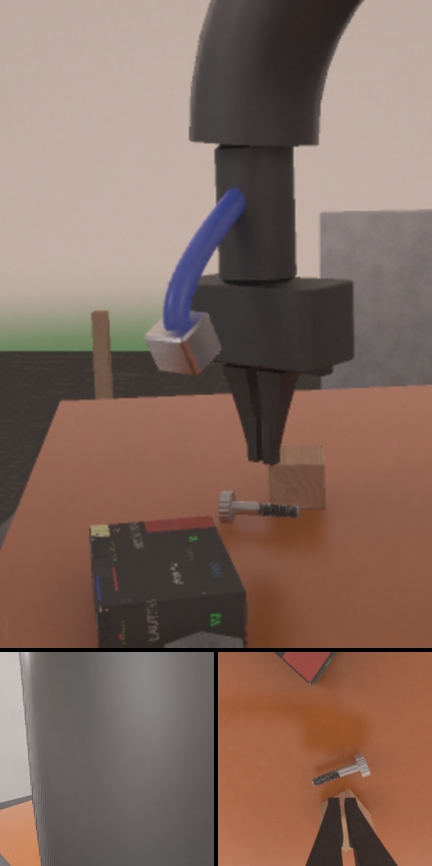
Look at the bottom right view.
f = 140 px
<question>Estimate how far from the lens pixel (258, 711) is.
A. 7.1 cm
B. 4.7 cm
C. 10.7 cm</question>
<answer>C. 10.7 cm</answer>
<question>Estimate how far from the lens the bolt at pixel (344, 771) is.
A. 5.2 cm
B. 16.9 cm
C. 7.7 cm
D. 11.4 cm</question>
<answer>D. 11.4 cm</answer>
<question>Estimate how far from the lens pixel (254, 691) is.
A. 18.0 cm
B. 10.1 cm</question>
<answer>B. 10.1 cm</answer>
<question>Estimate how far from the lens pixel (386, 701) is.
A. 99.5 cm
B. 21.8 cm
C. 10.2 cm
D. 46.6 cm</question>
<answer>C. 10.2 cm</answer>
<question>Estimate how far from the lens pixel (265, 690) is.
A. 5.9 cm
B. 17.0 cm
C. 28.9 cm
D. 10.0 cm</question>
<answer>D. 10.0 cm</answer>
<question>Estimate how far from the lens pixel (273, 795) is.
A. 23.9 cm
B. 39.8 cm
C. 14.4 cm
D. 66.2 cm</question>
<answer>C. 14.4 cm</answer>
